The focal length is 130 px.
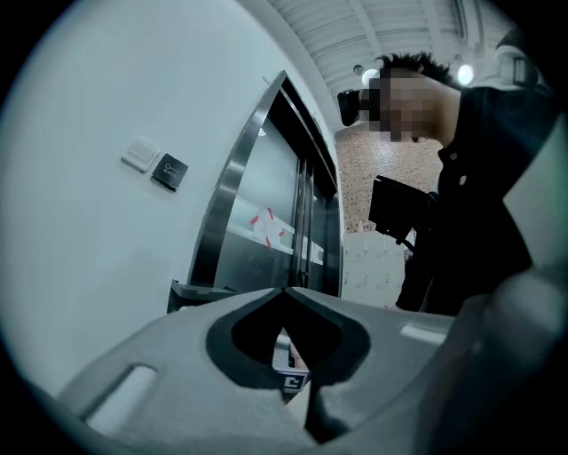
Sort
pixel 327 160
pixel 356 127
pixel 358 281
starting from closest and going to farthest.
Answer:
pixel 358 281 < pixel 327 160 < pixel 356 127

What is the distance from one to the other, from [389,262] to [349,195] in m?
1.784

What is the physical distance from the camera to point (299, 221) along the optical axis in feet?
4.278

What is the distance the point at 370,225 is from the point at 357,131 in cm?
342.8

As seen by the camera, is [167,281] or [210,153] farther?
[210,153]

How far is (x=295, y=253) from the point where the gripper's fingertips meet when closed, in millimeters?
1106

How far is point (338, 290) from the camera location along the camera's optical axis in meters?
1.744

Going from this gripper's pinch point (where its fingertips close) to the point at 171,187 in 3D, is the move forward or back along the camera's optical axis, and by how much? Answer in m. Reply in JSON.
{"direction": "forward", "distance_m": 0.208}

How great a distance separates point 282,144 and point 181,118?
1.165 metres

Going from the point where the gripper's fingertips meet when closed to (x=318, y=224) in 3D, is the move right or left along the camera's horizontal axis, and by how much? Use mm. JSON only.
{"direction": "right", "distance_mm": 483}

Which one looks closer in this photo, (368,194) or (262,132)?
(262,132)

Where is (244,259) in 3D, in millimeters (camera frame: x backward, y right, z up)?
(-752, -238, -196)

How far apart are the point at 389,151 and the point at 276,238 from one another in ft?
12.565

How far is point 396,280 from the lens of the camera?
1.460 metres

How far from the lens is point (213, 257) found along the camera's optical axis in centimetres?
38.2

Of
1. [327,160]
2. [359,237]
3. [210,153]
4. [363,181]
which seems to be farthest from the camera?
[363,181]

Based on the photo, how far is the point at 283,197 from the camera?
3.970ft

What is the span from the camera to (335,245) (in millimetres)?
2060

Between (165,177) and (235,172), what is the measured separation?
0.819 ft

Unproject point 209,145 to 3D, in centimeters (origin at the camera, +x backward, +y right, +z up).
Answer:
(-43.2, -29.4, 31.1)

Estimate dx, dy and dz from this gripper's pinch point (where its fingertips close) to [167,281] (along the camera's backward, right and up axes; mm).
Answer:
(-174, -334, -101)

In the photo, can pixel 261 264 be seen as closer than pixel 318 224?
Yes

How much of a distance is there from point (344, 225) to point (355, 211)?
378 mm

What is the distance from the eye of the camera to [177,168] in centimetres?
32.8

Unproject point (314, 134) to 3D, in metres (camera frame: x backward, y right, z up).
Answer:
(-1.915, 0.481, 1.485)

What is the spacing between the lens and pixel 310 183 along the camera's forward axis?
1.710 metres

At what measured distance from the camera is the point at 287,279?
109.2 cm
